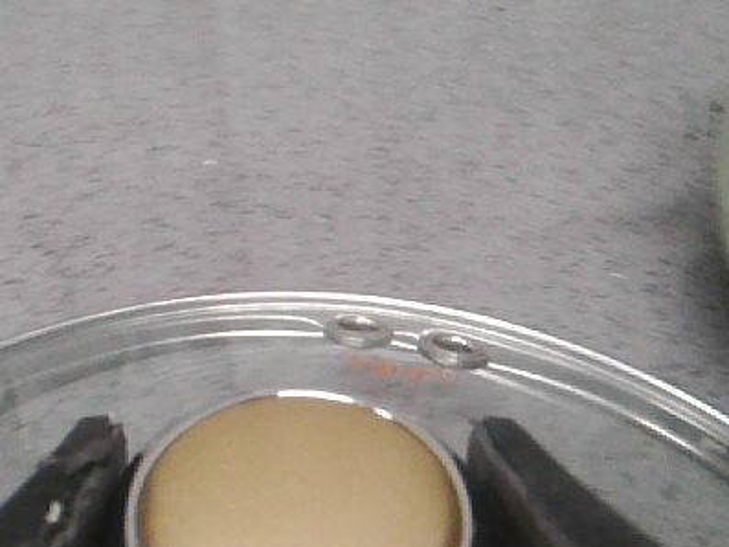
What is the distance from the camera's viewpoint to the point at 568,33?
39.5cm

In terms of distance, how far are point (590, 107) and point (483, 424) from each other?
0.26 meters

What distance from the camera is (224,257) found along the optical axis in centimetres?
26.7

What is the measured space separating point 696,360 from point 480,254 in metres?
0.07

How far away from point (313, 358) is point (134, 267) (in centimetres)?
6.6

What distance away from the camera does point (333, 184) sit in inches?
11.78

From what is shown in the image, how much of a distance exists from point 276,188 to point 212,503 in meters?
0.21

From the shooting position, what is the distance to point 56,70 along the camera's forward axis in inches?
14.19

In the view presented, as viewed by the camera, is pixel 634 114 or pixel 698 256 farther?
pixel 634 114

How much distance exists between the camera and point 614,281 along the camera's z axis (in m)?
0.26

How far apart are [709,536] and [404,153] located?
16.4cm

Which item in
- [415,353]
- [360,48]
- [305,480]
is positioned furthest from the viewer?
[360,48]

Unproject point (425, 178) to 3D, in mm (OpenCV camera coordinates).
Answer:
(20, -32, 304)

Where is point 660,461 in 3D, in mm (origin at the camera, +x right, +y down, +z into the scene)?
(67, 43, 213)

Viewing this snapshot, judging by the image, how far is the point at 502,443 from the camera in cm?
10.2

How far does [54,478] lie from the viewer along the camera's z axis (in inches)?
3.61

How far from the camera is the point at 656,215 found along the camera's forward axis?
0.29 meters

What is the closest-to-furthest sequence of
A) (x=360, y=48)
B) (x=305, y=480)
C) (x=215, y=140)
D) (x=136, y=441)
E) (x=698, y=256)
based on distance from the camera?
(x=305, y=480) → (x=136, y=441) → (x=698, y=256) → (x=215, y=140) → (x=360, y=48)

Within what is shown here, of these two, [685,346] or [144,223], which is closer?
[685,346]

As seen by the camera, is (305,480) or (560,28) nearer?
(305,480)

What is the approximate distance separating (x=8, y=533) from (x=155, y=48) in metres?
0.33

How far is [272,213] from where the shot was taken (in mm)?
285

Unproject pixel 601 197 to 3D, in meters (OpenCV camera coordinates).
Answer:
(0.075, -0.024, 0.297)
